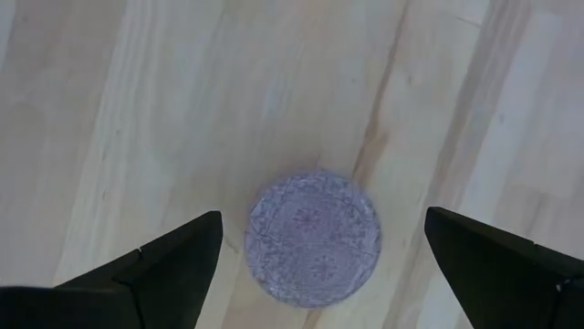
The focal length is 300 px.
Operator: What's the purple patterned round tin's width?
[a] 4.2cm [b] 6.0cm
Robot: b
